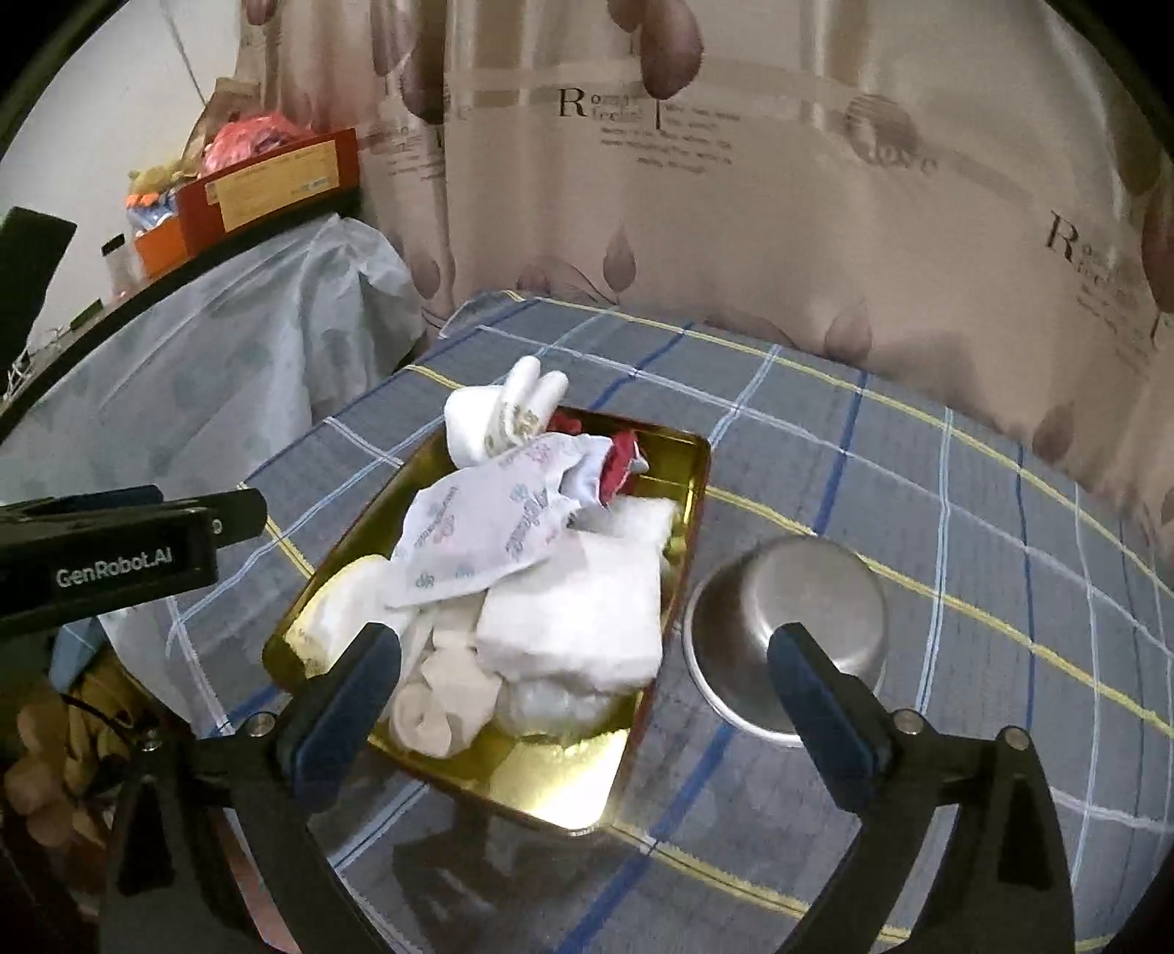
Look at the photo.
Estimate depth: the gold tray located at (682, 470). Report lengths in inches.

around 11.8 in

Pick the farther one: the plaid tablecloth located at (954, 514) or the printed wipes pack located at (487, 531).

the plaid tablecloth

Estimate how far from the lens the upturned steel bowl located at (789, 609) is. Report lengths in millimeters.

around 197 mm

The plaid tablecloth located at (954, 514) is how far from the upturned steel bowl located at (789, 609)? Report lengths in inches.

around 9.1 in

